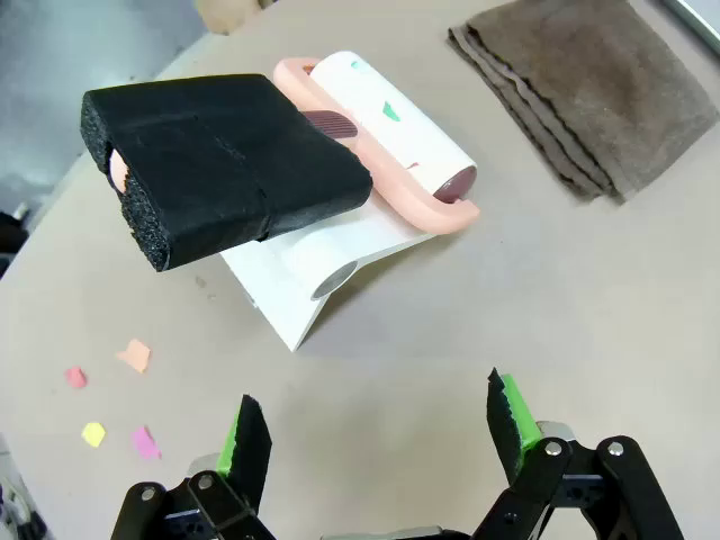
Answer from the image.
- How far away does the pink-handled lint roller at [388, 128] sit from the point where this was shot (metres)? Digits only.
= 0.187
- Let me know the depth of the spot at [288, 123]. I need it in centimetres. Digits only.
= 15.0
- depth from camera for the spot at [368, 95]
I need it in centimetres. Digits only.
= 19.2
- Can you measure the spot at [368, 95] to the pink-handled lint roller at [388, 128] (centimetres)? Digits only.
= 2.4
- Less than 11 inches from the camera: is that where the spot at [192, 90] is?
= yes
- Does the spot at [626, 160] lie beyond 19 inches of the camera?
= no
